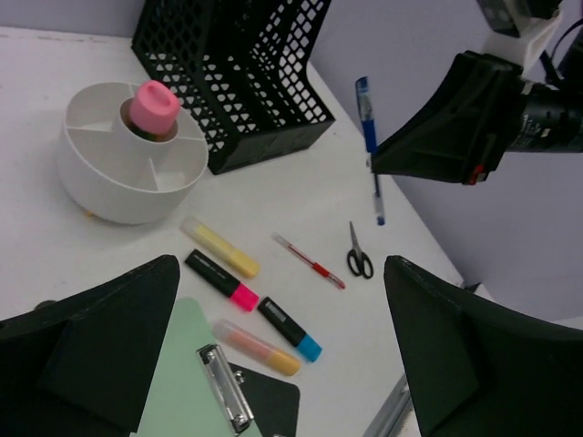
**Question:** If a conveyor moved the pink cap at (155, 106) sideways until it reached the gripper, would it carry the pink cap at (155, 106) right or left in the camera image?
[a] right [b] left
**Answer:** [a] right

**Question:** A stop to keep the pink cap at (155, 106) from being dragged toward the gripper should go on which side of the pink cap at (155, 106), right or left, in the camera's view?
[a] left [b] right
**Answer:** [b] right

